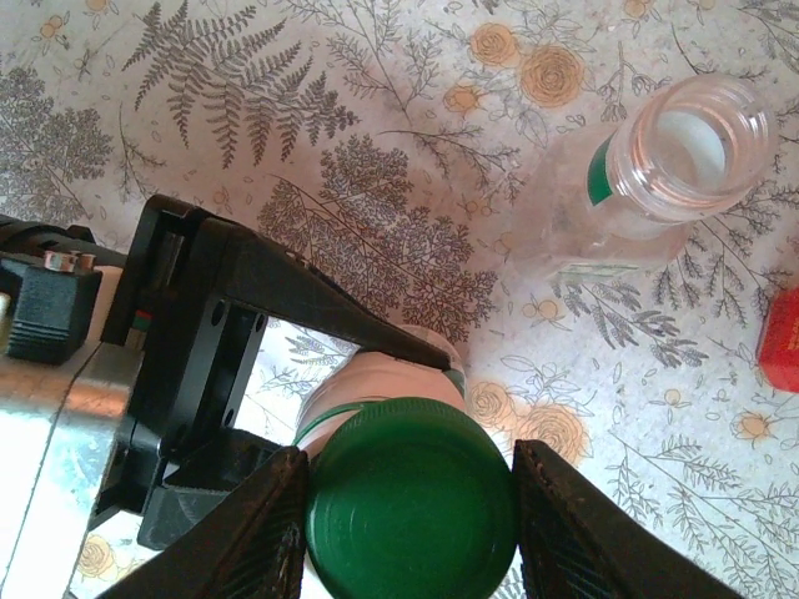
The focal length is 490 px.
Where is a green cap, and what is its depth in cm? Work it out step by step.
Position in the image: (412, 504)
Endpoints: (310, 498), (513, 498)
Size in pixels = 513 − 310 = 203 px
Actual size ≈ 3.7 cm
Depth = focal length × actual size ÷ size in pixels = 490 × 3.7 ÷ 203 = 8.9 cm
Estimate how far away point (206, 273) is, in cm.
14.2
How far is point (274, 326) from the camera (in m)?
0.30
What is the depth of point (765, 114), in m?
0.14
